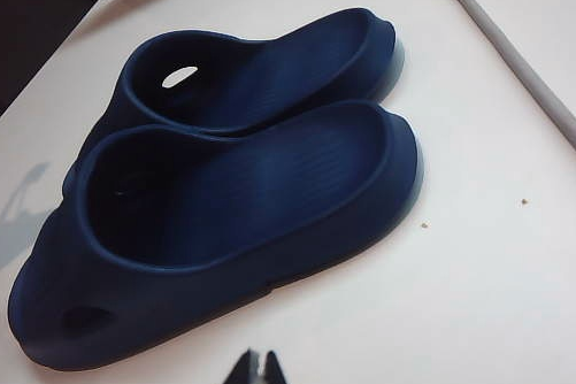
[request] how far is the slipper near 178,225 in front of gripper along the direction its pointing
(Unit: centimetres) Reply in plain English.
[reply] 16.8 cm more.
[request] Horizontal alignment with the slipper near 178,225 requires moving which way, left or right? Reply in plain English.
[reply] Left, that's it.
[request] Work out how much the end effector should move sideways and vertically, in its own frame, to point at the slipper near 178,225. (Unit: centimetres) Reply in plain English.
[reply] It's 6.8 cm to the left and 10.3 cm down.
